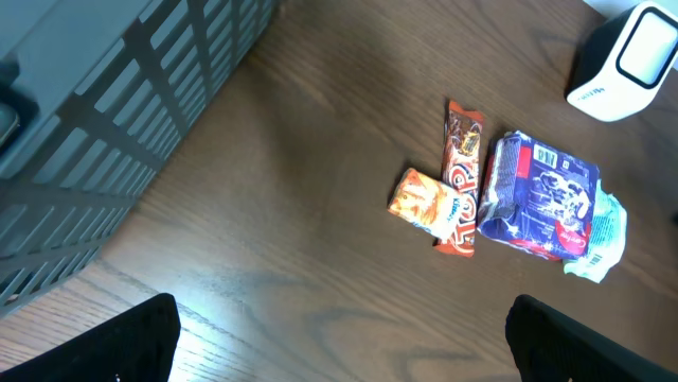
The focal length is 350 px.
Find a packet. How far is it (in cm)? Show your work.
Position in the image: (462, 121)
Edge pixels: (441, 177), (478, 180)
Apparent size = √((478 - 441)² + (180 - 177)²) = 37 px
Physical size ≈ 4.3 cm
Distance = focal length · physical size / apparent size = 350 · 4.3 / 37 = 40.7 cm
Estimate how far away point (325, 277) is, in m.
0.370
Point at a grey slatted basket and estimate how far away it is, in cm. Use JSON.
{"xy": [74, 184], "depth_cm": 17.6}
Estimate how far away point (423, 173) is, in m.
0.411
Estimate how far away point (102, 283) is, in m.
0.316
